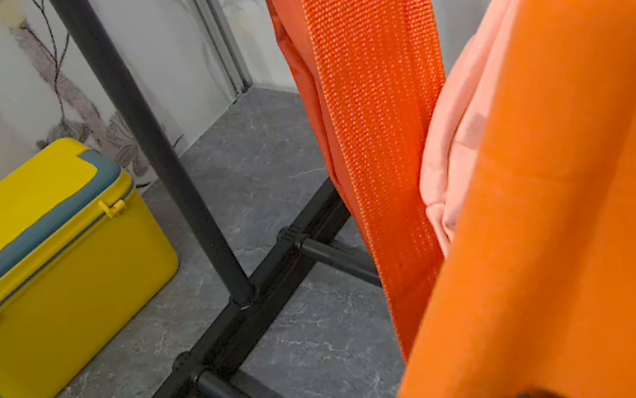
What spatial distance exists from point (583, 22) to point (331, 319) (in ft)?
1.709

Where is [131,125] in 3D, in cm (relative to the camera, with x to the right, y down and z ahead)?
(-14.4, -5.5, 43.8)

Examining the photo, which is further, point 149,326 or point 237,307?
point 149,326

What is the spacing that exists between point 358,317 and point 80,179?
324mm

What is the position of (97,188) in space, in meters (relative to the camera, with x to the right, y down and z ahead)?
(-0.229, -0.014, 0.600)

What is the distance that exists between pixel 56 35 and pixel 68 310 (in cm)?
37.0

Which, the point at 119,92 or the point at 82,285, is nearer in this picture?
the point at 119,92

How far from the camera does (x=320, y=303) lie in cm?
60.3

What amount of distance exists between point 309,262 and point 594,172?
55.0cm

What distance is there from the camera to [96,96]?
32.80 inches

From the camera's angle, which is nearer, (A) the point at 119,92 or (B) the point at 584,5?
(B) the point at 584,5

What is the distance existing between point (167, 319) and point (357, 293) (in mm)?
223

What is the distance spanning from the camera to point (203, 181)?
819 mm

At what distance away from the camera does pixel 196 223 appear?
49.8cm

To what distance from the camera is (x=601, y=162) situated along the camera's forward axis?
9.0cm

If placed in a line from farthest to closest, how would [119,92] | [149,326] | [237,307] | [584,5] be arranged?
[149,326] → [237,307] → [119,92] → [584,5]

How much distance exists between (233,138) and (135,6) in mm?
244

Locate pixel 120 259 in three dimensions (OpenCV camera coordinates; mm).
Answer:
(-215, 58, 635)

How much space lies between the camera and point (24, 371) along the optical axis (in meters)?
0.594

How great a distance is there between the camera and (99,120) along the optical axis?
2.768ft

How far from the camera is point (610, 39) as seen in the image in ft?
0.274

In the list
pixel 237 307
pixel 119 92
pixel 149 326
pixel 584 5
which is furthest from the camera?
pixel 149 326

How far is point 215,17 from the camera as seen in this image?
93.5 centimetres
